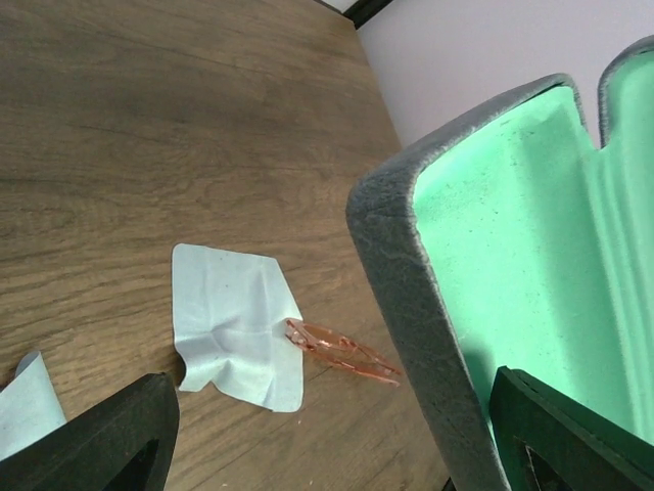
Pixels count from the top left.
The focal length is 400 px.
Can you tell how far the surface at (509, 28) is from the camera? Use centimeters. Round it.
62
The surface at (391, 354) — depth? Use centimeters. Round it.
48
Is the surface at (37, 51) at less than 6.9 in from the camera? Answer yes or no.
no
